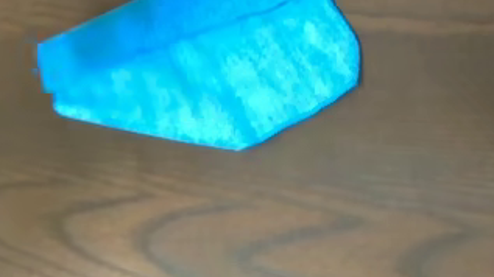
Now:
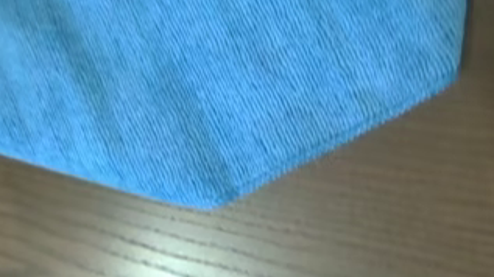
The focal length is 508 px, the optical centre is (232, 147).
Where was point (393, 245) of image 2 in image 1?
[334, 162]
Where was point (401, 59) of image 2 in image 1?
[333, 79]
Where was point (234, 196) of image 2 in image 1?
[257, 141]
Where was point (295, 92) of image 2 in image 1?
[286, 97]
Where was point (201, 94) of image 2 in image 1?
[243, 99]
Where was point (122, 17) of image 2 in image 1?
[207, 70]
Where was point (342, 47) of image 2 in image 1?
[308, 79]
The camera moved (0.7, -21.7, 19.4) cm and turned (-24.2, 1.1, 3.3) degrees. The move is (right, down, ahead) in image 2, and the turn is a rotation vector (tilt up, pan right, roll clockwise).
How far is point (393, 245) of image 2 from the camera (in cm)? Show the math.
Same point in image 1: (334, 162)
Lens distortion: small
With the camera's turn undone = (334, 162) rotated by (24.2, -1.1, -3.3) degrees = (326, -69)
Shift in y = -69 − 245 = -314 px
Pixels from centre = -69 − 147 = -216 px
Depth = (focal length × move down − pixels from centre × move ahead) / shift = (508 × (-21.7) − (-216) × 19.4) / (-314) = (-11023.6 − (-4190.4)) / (-314) = -6833.2 / (-314) = 21.8 cm
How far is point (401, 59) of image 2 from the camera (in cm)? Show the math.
Same point in image 1: (333, 79)
Lens distortion: small
With the camera's turn undone = (333, 79) rotated by (24.2, -1.1, -3.3) degrees = (327, -174)
Shift in y = -174 − 59 = -233 px
Pixels from centre = -174 − 147 = -321 px
Depth = (focal length × move down − pixels from centre × move ahead) / shift = (508 × (-21.7) − (-321) × 19.4) / (-233) = (-11023.6 − (-6227.4)) / (-233) = -4796.2 / (-233) = 20.6 cm
